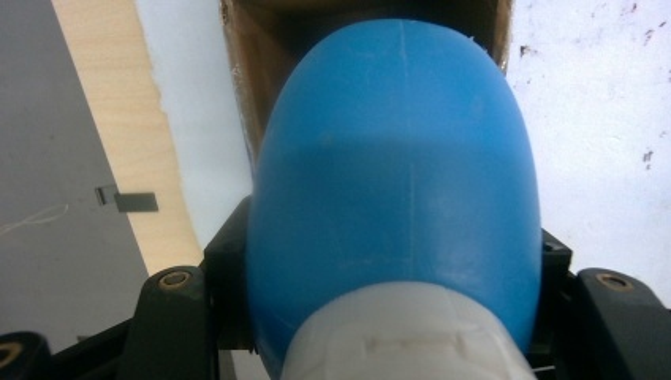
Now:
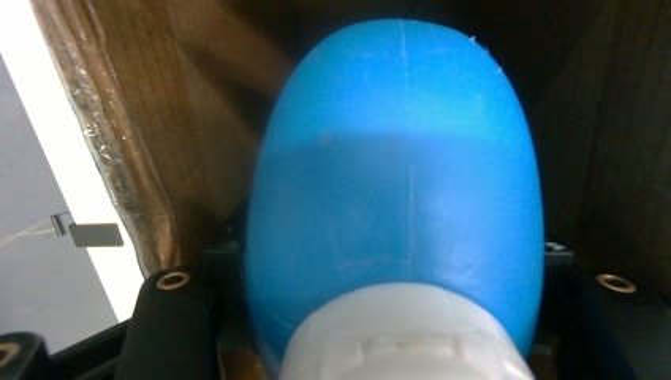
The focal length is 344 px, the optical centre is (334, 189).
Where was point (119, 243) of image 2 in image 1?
[155, 209]
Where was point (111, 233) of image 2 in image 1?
[148, 201]
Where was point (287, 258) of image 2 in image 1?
moved
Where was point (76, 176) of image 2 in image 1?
[123, 154]
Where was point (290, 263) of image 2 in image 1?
moved
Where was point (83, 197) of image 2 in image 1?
[127, 171]
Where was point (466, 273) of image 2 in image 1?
moved
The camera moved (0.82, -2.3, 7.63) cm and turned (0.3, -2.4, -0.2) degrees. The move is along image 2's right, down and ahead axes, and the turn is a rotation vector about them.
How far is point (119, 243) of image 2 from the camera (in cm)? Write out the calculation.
Same point in image 1: (155, 209)
Lens distortion: small
Without the rotation = (155, 209) rotated by (-0.3, 2.4, 0.2) degrees = (173, 210)
Shift in x = 173 - 119 = 54 px
Pixels from centre = 173 - 334 = -161 px
Depth = (focal length * move right - pixels from centre * move ahead) / shift = (344 * 0.82 - (-161) * 7.63) / 54 = (282.08 - (-1228.43)) / 54 = 1510.51 / 54 = 28.0 cm
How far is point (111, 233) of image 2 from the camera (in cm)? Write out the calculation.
Same point in image 1: (148, 201)
Lens distortion: small
Without the rotation = (148, 201) rotated by (-0.3, 2.4, 0.2) degrees = (166, 202)
Shift in x = 166 - 111 = 55 px
Pixels from centre = 166 - 334 = -168 px
Depth = (focal length * move right - pixels from centre * move ahead) / shift = (344 * 0.82 - (-168) * 7.63) / 55 = (282.08 - (-1281.84)) / 55 = 1563.92 / 55 = 28.4 cm
